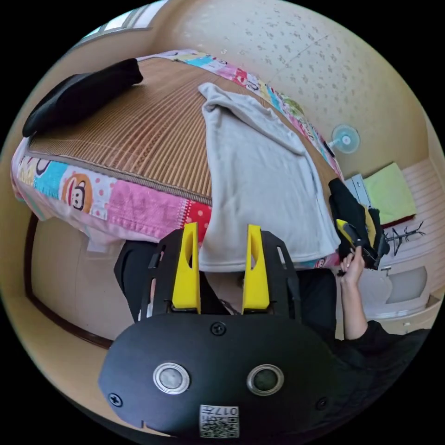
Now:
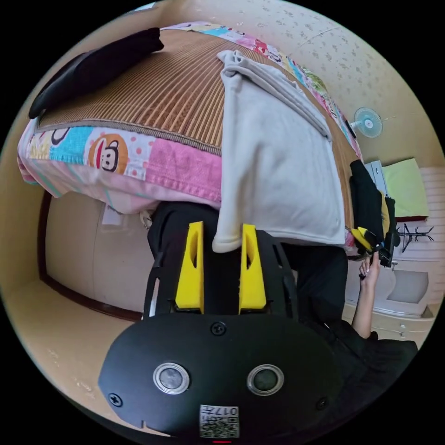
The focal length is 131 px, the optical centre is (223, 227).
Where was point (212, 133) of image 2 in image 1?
[169, 172]
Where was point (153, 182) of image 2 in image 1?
[113, 222]
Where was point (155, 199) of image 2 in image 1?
[118, 237]
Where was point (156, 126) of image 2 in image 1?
[118, 167]
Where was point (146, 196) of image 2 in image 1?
[111, 234]
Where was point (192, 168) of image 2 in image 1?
[147, 209]
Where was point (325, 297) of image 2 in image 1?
[314, 323]
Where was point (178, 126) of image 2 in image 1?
[138, 167]
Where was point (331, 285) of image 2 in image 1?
[320, 309]
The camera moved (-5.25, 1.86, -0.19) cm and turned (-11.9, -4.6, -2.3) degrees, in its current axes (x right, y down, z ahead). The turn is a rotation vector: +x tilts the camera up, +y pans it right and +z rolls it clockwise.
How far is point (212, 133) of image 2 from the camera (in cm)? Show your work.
In image 1: (169, 172)
Lens distortion: too large to triangulate
Depth ≈ 18.6 cm
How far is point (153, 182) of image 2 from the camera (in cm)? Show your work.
In image 1: (113, 222)
Lens distortion: too large to triangulate
Depth ≈ 17.1 cm
